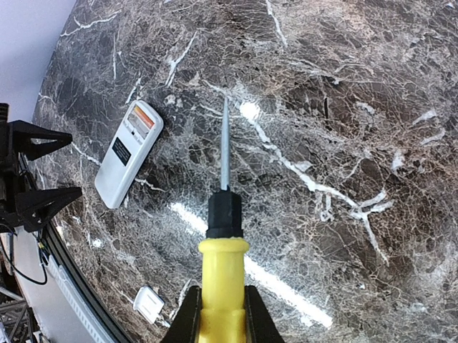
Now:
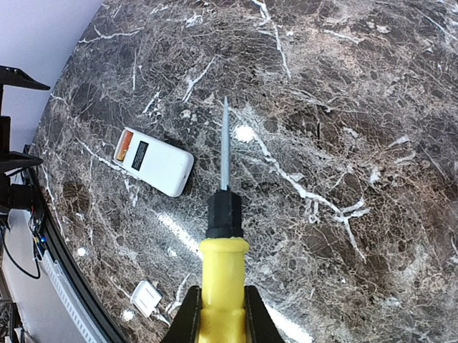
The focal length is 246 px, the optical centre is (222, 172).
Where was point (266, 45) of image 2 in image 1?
[255, 10]
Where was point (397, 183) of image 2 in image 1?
[425, 169]
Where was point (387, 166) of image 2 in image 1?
[412, 149]
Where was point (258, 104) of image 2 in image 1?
[251, 81]
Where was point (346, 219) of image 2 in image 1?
[364, 215]
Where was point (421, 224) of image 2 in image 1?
[452, 218]
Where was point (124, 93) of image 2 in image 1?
[106, 84]
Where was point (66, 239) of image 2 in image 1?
[67, 244]
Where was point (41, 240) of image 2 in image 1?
[45, 245]
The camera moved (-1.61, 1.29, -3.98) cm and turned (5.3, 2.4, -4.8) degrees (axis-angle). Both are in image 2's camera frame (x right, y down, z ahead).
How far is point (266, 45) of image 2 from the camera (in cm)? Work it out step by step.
Match in image 1: (255, 10)
Lens distortion: too large to triangulate
Depth by eye: about 25.9 cm
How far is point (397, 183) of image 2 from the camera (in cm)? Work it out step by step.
Match in image 1: (425, 169)
Lens distortion: too large to triangulate
Depth by eye: about 18.2 cm
